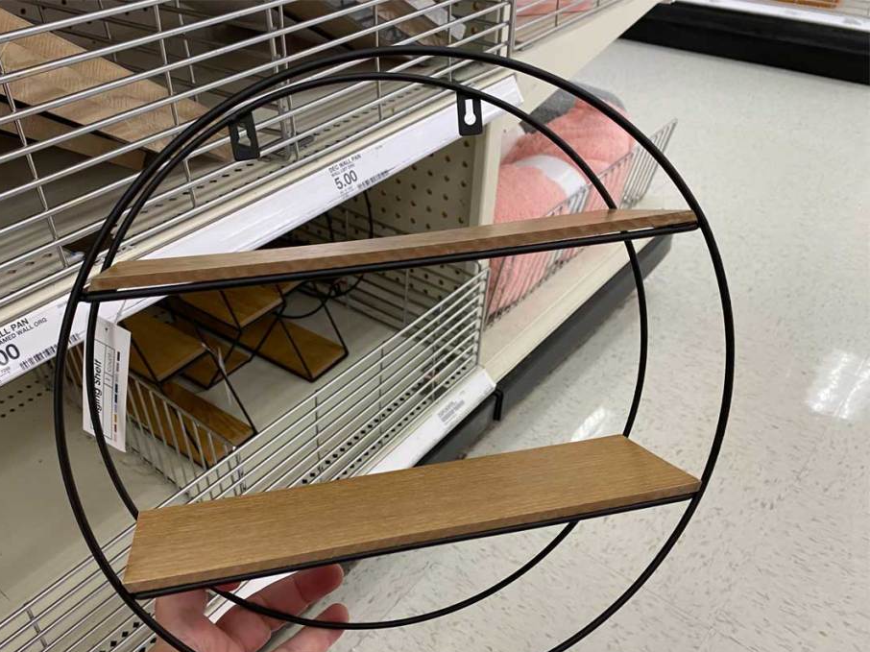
Could you check which is nearer to the camera, the white product hang tag located at column 108, row 382 or the upper wooden shelf located at column 394, row 250? the upper wooden shelf
Along whichever side is longest, how long is the upper wooden shelf located at column 394, row 250? (Unit: m) roughly 0.245 m
